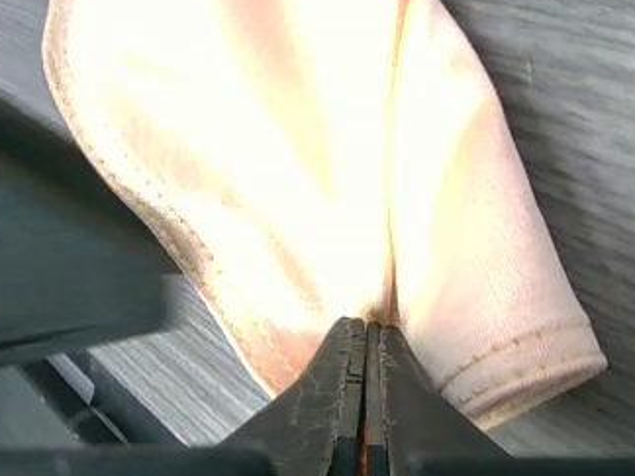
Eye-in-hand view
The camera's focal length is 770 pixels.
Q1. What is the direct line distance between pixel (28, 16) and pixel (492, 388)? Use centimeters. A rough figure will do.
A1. Around 22 centimeters.

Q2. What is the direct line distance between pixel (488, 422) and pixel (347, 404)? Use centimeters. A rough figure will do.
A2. Around 3 centimeters.

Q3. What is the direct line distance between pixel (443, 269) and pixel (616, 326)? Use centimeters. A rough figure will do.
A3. Around 3 centimeters.

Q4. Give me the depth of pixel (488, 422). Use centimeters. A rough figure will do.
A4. 12 centimeters.

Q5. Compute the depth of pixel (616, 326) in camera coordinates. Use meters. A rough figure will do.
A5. Roughly 0.12 meters from the viewpoint.

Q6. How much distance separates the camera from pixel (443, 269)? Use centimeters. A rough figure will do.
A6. That's 12 centimeters.

